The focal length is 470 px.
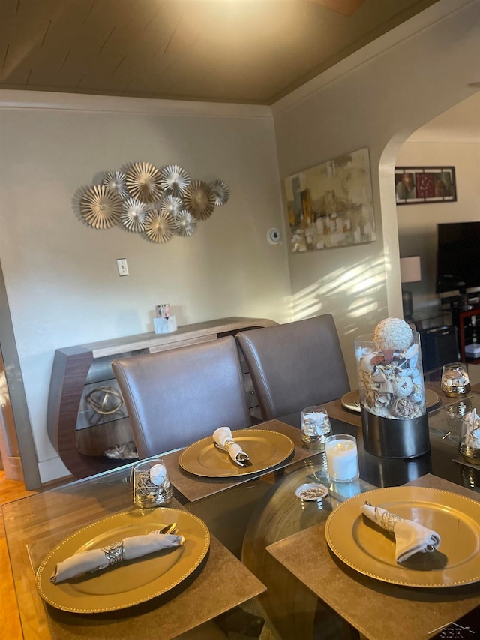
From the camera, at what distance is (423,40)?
231 cm

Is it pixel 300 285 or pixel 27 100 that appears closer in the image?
pixel 27 100

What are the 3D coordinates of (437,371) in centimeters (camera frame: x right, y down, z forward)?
(72, 19, 171)

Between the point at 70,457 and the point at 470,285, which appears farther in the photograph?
the point at 470,285

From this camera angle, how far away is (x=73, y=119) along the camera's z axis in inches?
112

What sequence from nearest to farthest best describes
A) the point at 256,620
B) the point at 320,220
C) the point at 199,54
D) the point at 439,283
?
the point at 256,620, the point at 199,54, the point at 320,220, the point at 439,283

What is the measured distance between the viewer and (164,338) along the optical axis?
271cm

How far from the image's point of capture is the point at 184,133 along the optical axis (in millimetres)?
3195

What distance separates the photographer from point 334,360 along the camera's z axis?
186cm

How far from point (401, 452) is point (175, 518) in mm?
535

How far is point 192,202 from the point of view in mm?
3189

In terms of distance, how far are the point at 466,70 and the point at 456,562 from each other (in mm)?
2189

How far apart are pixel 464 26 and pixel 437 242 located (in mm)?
2606

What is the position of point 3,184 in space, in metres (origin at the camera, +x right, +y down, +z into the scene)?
(-1.35, -0.77, 2.66)

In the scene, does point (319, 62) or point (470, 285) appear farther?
point (470, 285)

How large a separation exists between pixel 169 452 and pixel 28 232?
196 cm

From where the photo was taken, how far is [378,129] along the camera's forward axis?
267cm

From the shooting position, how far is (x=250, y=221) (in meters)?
3.48

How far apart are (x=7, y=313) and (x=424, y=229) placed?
12.3 ft

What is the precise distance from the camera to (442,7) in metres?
2.16

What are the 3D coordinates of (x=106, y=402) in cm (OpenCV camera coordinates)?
(-79, 48, 274)

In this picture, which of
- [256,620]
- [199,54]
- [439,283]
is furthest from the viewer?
[439,283]

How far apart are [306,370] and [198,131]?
2.17m
